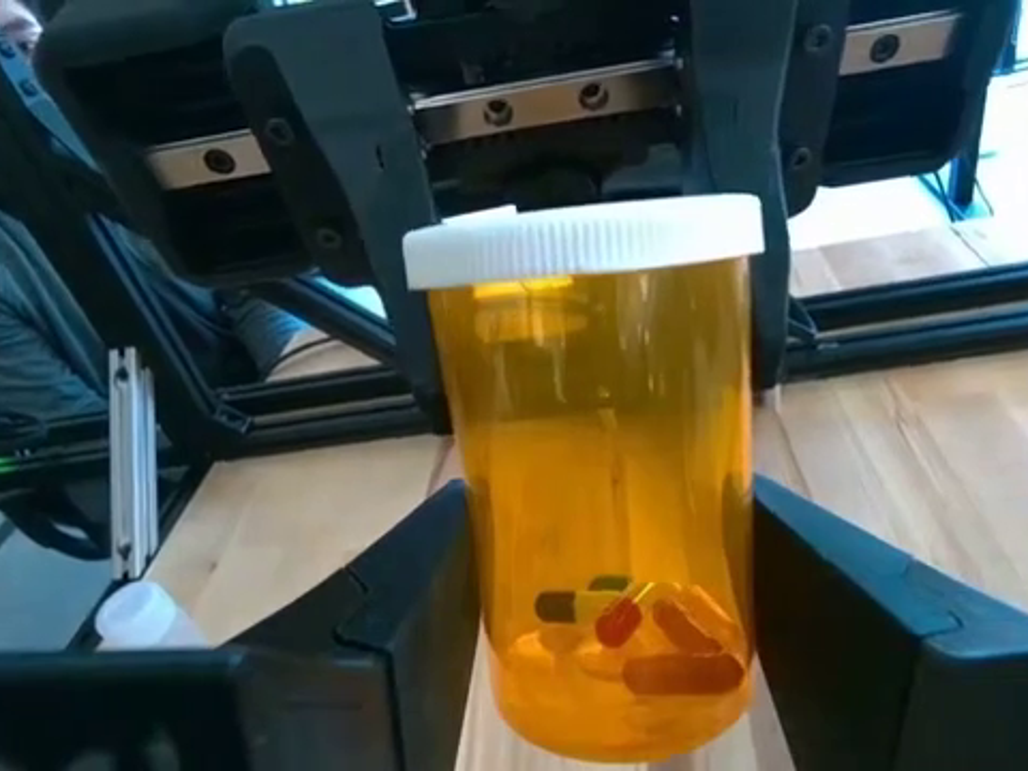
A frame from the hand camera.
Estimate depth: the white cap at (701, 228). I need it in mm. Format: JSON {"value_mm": 81}
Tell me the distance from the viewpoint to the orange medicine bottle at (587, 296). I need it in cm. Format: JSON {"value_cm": 8.0}
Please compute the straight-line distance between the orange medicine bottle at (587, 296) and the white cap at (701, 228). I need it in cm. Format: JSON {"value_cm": 1.6}
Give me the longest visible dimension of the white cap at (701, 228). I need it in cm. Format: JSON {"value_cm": 4.4}
